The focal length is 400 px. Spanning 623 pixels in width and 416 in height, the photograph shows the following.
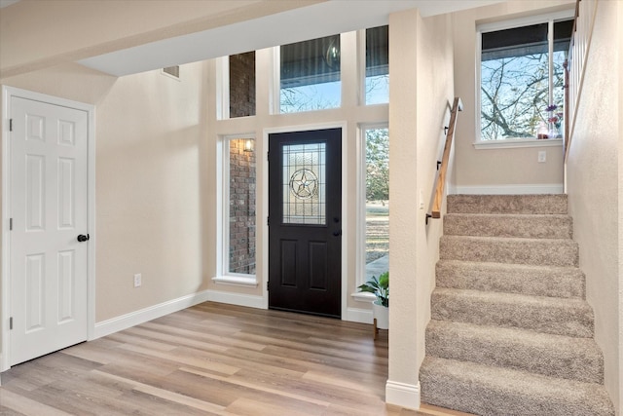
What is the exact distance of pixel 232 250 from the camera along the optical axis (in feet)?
16.7

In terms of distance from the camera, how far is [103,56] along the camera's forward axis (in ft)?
10.9

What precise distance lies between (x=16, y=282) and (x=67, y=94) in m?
1.60

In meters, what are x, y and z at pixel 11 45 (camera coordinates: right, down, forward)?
(-2.02, -1.09, 2.68)

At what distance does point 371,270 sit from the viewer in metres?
4.27

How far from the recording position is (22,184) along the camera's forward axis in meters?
3.11

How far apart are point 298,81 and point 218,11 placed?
8.78 feet

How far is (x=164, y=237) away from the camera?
4.48m

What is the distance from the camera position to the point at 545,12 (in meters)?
4.43

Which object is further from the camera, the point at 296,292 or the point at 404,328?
the point at 296,292

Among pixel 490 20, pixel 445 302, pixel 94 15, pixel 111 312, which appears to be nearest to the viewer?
pixel 94 15

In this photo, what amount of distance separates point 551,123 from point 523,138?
32cm

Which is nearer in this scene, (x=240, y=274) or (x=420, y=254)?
(x=420, y=254)

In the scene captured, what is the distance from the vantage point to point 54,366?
10.1 feet

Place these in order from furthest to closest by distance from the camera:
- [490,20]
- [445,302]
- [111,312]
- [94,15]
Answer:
[490,20] > [111,312] > [445,302] > [94,15]

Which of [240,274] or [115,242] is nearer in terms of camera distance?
[115,242]

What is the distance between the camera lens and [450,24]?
401 cm

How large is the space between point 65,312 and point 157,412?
5.28 feet

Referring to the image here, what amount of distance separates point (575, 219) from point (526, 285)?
72 centimetres

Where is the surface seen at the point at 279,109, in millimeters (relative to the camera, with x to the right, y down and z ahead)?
(-372, -1156, 4688)

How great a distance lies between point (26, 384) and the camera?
9.15ft

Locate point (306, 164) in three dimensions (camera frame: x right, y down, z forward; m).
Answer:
(-0.06, -0.49, 4.48)

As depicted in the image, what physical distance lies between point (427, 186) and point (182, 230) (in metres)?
3.05
